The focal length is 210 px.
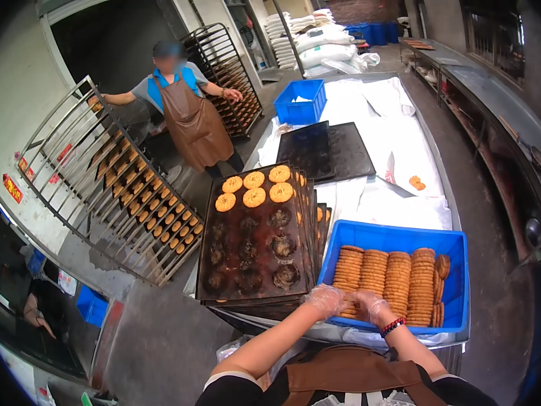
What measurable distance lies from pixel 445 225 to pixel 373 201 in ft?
1.298

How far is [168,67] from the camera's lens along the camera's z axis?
3.862 feet

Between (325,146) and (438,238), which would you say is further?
(325,146)

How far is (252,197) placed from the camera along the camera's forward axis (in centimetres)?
88.9

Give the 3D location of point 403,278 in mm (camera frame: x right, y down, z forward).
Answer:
(483, 281, 615)

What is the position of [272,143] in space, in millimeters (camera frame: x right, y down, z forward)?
(12, -432, 1486)

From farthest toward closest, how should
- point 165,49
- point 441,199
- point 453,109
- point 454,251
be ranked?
point 453,109, point 165,49, point 441,199, point 454,251

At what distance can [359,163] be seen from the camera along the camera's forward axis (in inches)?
45.11

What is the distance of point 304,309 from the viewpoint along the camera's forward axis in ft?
1.489

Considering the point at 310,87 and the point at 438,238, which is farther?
the point at 310,87

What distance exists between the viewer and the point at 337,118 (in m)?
1.472

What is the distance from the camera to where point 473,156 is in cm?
145.3

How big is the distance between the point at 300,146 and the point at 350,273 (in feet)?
3.181

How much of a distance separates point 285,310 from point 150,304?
1.542m

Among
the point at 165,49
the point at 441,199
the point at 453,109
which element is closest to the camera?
the point at 441,199

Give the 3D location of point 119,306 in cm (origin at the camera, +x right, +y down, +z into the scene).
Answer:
(-161.7, 112.5, 157.7)

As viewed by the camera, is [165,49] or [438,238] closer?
[438,238]

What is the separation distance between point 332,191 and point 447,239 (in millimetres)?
645

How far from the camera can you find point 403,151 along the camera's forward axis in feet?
3.500

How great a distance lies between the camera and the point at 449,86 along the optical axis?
162.6 centimetres

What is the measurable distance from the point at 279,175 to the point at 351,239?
0.415 meters

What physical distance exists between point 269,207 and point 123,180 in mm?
1177

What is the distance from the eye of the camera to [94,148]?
1200mm
